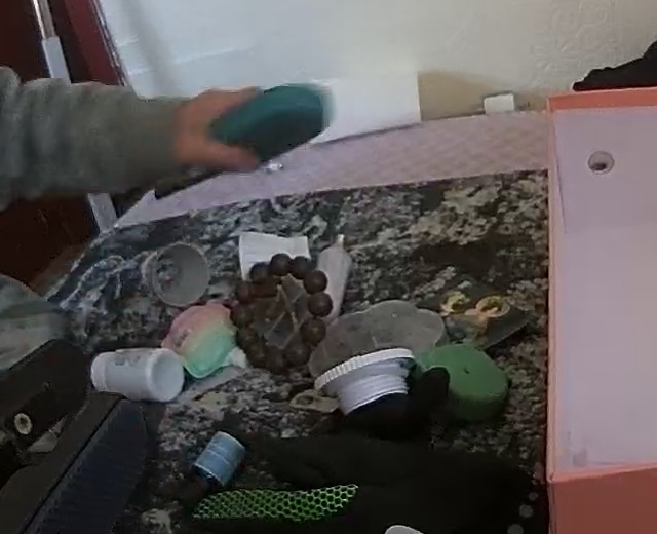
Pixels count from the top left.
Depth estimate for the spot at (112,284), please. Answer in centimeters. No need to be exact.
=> 71
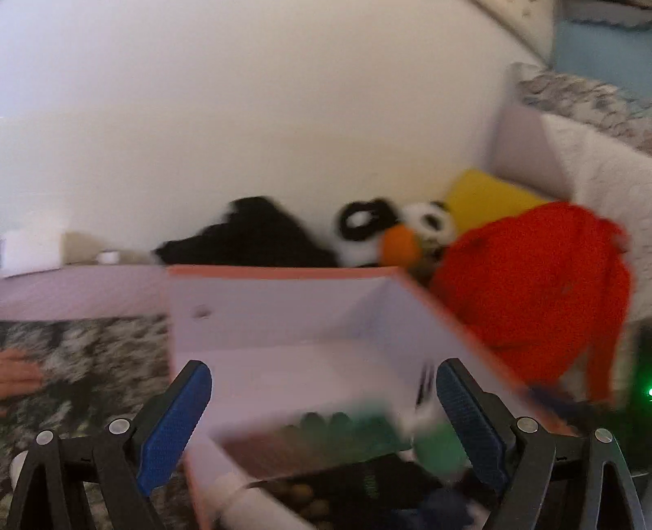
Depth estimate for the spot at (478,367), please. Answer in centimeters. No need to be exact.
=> 26
